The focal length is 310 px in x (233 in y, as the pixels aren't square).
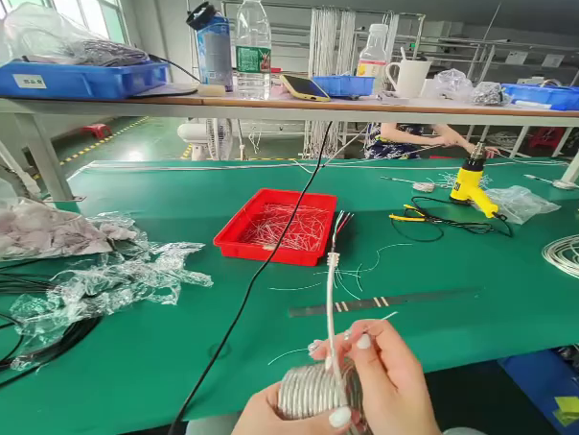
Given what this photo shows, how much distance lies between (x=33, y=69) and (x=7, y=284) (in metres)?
0.55

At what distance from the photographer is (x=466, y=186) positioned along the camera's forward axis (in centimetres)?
101.0

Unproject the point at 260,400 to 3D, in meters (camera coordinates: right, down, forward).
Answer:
(-0.021, 0.194, 0.273)

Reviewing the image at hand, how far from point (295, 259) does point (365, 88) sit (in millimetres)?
528

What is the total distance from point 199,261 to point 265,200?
35.0cm

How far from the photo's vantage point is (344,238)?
82.7 centimetres

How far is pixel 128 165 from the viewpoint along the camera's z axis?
1.33 m

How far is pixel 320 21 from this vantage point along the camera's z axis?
203.0 cm

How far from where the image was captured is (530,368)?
1.10 m

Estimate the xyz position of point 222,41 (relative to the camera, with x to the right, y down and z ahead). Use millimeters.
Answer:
(-133, -461, 586)

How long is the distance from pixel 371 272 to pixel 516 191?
861mm

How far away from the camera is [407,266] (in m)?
0.71

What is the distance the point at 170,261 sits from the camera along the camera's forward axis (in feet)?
2.35

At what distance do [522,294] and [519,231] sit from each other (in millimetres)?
346

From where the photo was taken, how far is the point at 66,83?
17.90 inches

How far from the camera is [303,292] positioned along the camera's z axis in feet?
2.04

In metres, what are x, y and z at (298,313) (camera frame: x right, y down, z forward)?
(0.020, 0.226, 0.582)

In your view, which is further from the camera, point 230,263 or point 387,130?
point 387,130

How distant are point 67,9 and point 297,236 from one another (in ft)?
17.81
